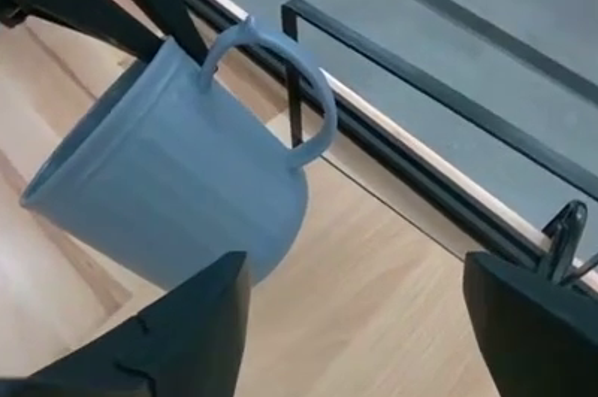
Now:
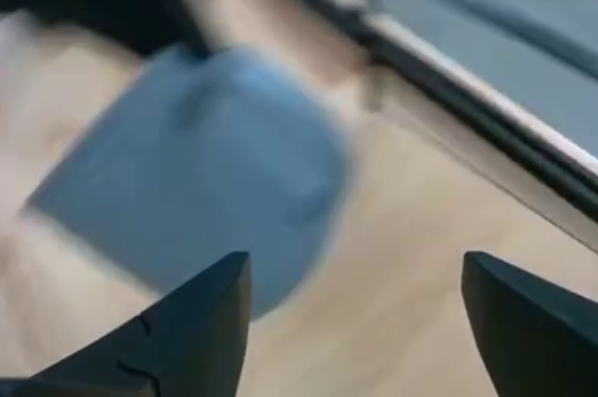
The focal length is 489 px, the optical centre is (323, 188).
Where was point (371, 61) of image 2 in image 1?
[298, 101]
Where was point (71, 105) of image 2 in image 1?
out of view
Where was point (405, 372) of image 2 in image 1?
[318, 393]
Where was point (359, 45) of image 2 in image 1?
[287, 85]
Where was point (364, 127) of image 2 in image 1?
hidden
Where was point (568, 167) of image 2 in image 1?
[470, 205]
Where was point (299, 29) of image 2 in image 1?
[231, 66]
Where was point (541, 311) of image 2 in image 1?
on the gripper
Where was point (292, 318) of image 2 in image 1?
hidden
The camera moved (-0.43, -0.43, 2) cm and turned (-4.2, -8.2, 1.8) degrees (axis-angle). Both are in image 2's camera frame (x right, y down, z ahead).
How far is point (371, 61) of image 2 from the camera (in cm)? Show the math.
Match in image 1: (298, 101)
Lens distortion: small
Corrected for the turn = (298, 101) rotated by (4.2, 8.2, -1.8) degrees = (365, 63)
Parallax in x = 365 − 371 = -6 px, too small to triangulate
Depth ≈ 43.3 cm
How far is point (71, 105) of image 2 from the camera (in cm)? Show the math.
Match in image 1: out of view, so can't triangulate
Depth ≈ 46.2 cm
